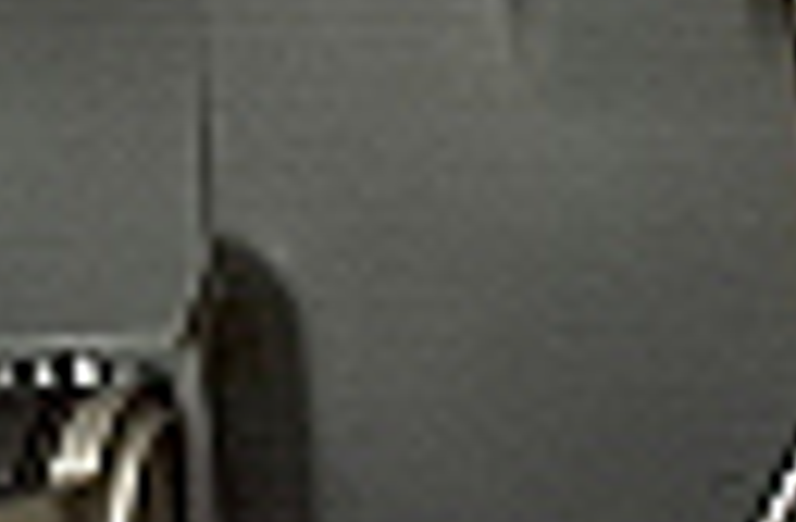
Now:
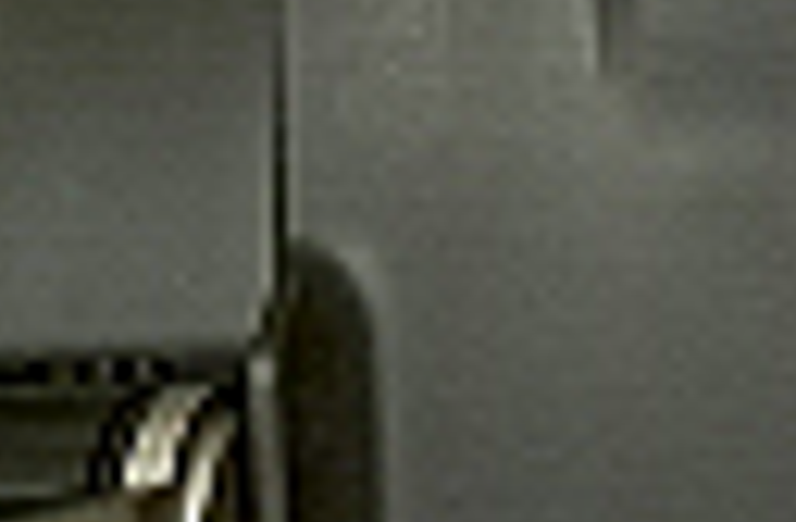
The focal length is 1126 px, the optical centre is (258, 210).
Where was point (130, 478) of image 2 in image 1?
[55, 476]
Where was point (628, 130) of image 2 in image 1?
[539, 118]
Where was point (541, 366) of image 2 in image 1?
[460, 352]
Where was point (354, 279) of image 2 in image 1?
[279, 272]
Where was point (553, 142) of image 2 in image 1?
[468, 132]
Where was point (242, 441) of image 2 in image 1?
[171, 436]
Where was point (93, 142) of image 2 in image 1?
[26, 145]
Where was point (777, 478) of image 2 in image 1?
[689, 453]
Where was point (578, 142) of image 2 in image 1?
[491, 132]
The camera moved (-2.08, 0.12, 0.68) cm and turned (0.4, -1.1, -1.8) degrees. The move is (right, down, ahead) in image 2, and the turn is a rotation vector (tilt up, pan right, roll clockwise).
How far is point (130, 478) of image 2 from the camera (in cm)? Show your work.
Same point in image 1: (55, 476)
Lens distortion: small
Corrected for the turn = (55, 476) rotated by (-0.4, 1.1, 1.8) degrees = (69, 477)
Disparity in x = 69 - 130 = -61 px
Pixels from centre = 69 - 258 = -189 px
Depth = (focal length * move right - pixels from centre * move ahead) / disparity = (1126 * (-2.08) - (-189) * 0.68) / (-61) = (-2342.08 - (-128.52)) / (-61) = -2213.56 / (-61) = 36.3 cm
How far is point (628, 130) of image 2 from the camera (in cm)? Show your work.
Same point in image 1: (539, 118)
Lens distortion: small
Corrected for the turn = (539, 118) rotated by (-0.4, 1.1, 1.8) degrees = (565, 135)
Disparity in x = 565 - 628 = -63 px
Pixels from centre = 565 - 258 = 307 px
Depth = (focal length * move right - pixels from centre * move ahead) / disparity = (1126 * (-2.08) - 307 * 0.68) / (-63) = (-2342.08 - 208.76) / (-63) = -2550.84 / (-63) = 40.5 cm
